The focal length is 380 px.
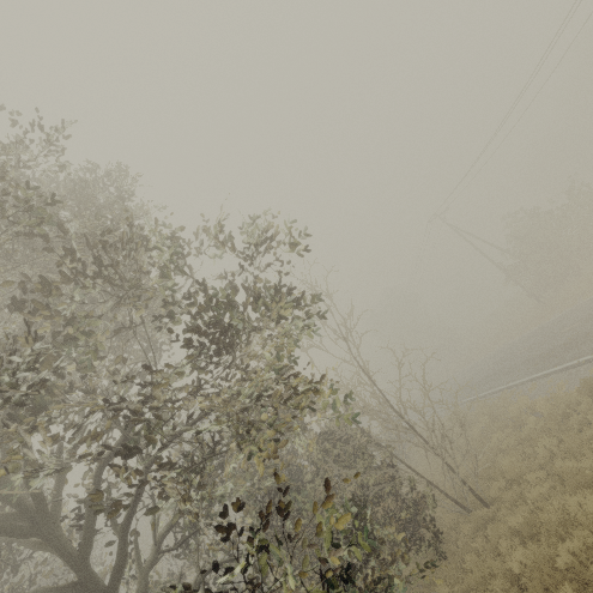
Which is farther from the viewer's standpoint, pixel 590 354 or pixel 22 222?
pixel 590 354

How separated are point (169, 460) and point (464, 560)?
31.3 feet

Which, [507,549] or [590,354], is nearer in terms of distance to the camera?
[507,549]

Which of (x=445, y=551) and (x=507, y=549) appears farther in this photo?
(x=445, y=551)

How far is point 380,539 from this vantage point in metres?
8.42

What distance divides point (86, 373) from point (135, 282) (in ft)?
5.26

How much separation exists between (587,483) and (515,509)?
2.01 metres

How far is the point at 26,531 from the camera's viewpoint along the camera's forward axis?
21.6ft

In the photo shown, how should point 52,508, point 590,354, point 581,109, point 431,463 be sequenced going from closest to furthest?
point 52,508, point 590,354, point 431,463, point 581,109

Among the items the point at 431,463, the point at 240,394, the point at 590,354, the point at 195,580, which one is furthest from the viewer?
the point at 431,463

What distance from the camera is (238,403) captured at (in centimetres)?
566

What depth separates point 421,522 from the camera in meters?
11.6

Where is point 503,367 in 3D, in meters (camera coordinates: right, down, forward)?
(13.23, 4.39, 25.74)

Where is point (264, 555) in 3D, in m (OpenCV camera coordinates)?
(-0.35, 2.68, 4.22)

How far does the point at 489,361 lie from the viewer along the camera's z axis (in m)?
32.3

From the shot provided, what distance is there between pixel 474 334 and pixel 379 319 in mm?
14384

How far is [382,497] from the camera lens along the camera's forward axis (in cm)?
1248

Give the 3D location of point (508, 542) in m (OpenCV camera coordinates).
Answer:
(4.79, 5.53, 9.43)

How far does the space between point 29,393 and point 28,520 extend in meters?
4.18

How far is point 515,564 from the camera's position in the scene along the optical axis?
8.44 metres

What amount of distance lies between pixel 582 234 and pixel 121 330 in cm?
3427
